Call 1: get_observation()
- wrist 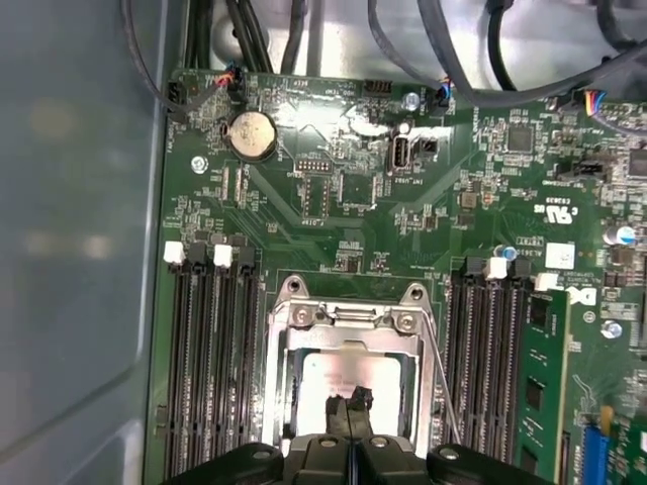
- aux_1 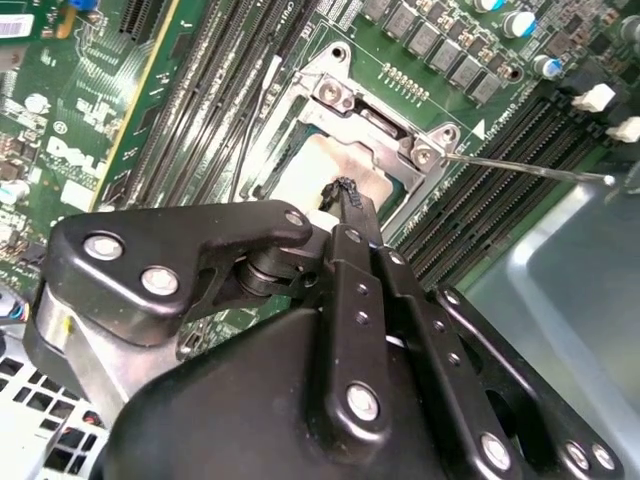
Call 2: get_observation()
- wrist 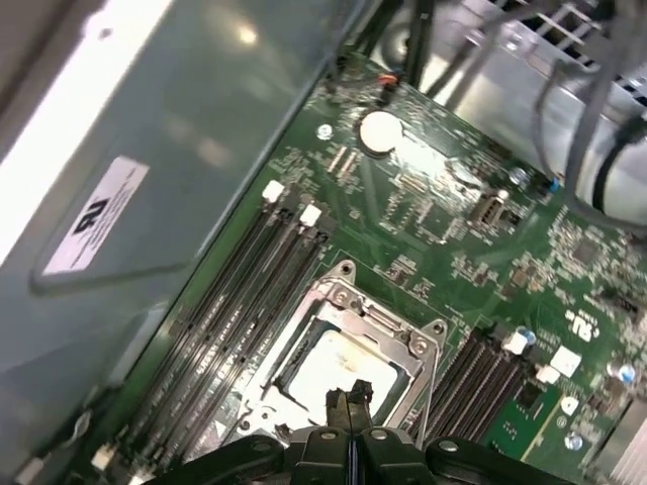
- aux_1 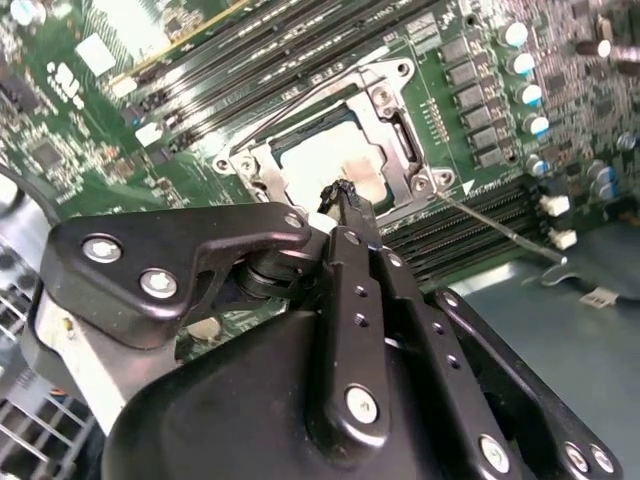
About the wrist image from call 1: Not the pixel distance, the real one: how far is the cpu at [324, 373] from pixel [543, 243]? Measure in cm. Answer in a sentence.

A string stretched from the cpu at [324, 373] to pixel [543, 243] would measure 11.8 cm.

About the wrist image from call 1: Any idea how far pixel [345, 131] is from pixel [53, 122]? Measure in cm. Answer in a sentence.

The distance separating pixel [345, 131] and pixel [53, 122] is roughly 11.5 cm.

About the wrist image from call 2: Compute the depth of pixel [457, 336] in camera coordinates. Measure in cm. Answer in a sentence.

Pixel [457, 336] sits 20.6 cm from the camera.

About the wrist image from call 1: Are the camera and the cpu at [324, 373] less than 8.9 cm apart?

No

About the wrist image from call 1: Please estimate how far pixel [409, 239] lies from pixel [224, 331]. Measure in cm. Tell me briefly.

Straight-line distance, pixel [409, 239] to pixel [224, 331]: 9.4 cm.

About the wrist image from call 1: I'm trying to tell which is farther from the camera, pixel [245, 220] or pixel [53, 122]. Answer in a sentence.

Between pixel [245, 220] and pixel [53, 122], the one lying at greater depth is pixel [245, 220].

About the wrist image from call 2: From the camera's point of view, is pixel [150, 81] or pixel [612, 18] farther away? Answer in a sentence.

Depth comparison of pixel [612, 18] and pixel [150, 81]: the farther is pixel [612, 18].

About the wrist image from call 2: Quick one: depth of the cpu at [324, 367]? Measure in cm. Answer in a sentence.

From the look of it, the cpu at [324, 367] is 19.6 cm from the camera.

